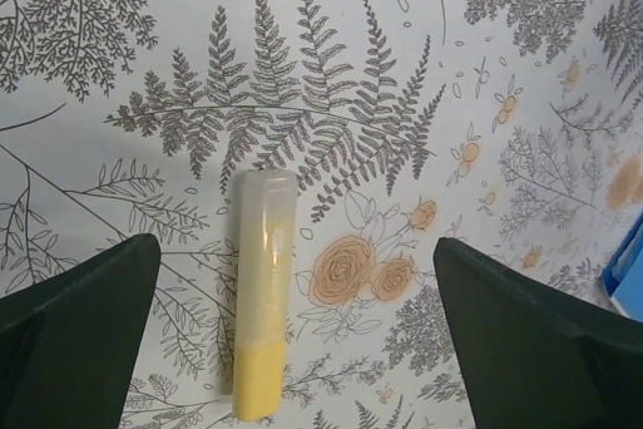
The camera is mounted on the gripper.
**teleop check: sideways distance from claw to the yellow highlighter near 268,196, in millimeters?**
11 mm to the left

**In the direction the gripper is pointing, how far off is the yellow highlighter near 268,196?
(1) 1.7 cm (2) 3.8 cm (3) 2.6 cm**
(2) 3.8 cm

